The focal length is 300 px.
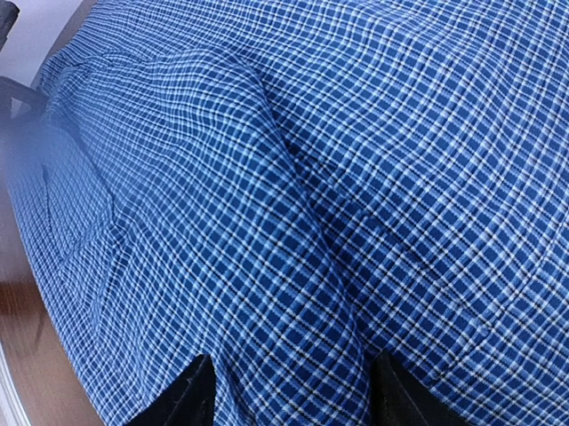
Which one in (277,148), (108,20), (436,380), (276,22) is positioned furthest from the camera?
(108,20)

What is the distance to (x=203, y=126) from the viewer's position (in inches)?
5.39

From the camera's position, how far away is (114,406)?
4.63 inches

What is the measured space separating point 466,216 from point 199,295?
0.350 feet

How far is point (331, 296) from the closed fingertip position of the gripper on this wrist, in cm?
2.9

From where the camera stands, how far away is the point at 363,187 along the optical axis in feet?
0.375

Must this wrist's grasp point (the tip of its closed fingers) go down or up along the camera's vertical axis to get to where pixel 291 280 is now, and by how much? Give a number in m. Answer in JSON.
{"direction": "up", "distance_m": 0.031}

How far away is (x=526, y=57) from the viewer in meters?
0.092

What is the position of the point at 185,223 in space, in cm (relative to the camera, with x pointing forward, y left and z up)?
(12.9, 4.6, -0.5)

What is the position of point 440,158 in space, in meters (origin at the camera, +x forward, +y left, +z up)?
(0.106, -0.059, 0.021)

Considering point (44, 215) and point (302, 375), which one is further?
point (44, 215)

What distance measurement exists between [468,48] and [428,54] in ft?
0.066

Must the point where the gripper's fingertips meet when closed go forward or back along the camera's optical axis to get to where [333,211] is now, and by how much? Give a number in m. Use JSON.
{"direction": "forward", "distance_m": 0.025}

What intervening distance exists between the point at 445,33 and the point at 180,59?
0.477 ft

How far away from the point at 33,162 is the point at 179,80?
18.6 cm

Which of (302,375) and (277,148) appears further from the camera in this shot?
(277,148)

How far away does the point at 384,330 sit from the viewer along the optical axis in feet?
0.313

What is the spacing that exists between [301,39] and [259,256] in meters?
0.114

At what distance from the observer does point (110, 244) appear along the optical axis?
0.489ft

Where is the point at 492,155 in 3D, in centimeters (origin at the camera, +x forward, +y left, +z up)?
(9.6, -7.9, 2.1)

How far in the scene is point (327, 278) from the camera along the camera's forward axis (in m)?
0.101

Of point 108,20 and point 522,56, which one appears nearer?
point 522,56

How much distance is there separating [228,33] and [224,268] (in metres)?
0.139

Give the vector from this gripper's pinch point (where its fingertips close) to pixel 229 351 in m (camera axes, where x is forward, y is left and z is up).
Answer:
(0.010, 0.023, 0.003)

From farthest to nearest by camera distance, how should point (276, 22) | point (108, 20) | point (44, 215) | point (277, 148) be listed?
point (108, 20) → point (44, 215) → point (276, 22) → point (277, 148)

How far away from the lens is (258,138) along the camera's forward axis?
4.82 inches

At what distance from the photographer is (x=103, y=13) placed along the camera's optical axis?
9.56 inches
